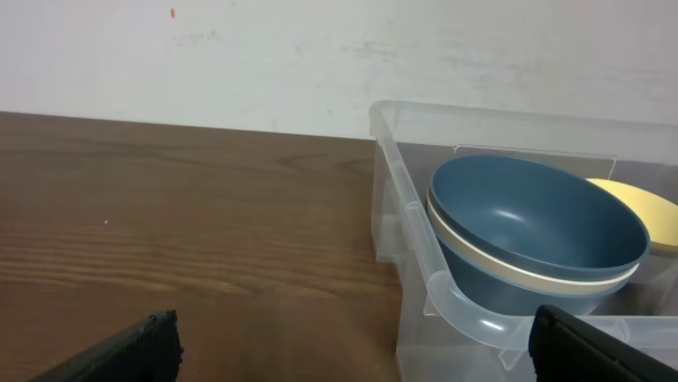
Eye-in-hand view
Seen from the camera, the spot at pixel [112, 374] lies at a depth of 7 cm.
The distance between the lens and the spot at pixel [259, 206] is 43 cm.
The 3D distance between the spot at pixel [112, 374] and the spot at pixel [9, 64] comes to 69 cm.
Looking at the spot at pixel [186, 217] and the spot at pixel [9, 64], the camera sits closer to the spot at pixel [186, 217].
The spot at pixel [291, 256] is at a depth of 36 cm.
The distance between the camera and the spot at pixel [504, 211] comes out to 35 cm.
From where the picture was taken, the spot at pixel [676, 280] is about 33 cm away.
